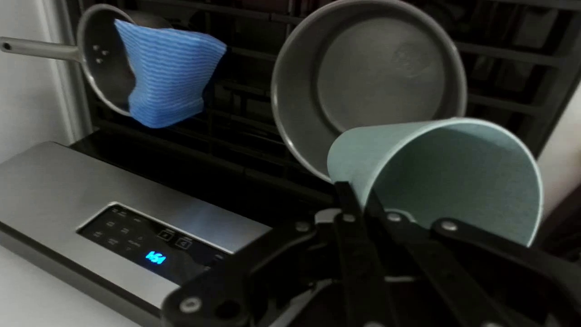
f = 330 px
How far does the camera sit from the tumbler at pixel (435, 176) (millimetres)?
210
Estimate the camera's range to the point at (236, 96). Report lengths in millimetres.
544
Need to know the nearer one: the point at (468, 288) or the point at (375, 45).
point at (468, 288)
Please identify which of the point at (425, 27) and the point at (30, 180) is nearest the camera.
point at (425, 27)
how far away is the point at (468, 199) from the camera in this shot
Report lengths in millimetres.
191
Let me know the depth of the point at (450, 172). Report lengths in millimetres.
200
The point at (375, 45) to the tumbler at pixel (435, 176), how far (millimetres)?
228
